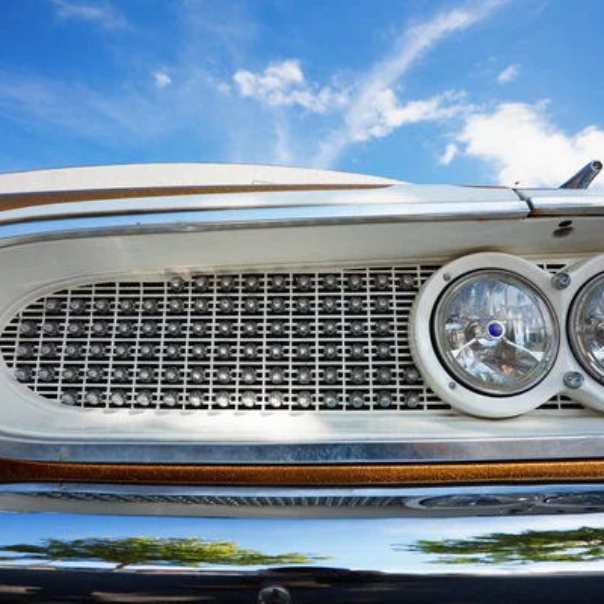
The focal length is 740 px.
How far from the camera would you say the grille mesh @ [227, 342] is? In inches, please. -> 31.8 inches
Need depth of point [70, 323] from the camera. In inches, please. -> 32.3 inches
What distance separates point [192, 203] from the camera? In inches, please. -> 28.0 inches
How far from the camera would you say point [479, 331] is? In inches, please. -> 29.6 inches
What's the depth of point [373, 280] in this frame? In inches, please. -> 32.5 inches
